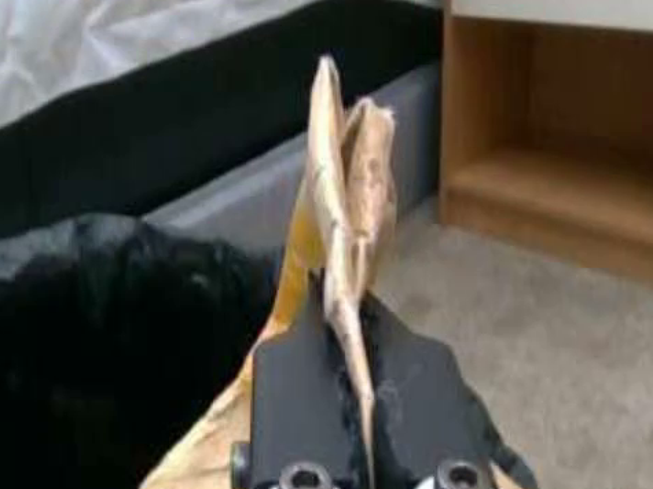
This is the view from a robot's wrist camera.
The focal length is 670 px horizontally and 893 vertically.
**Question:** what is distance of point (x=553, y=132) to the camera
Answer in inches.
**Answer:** Maybe 52.9 inches.

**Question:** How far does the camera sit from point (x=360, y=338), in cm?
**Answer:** 11.3 centimetres or so.

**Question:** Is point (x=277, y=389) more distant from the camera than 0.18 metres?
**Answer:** No.

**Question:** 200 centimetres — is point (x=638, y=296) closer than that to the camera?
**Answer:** Yes.

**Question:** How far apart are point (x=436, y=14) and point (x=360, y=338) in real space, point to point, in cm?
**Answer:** They're about 119.7 centimetres apart.

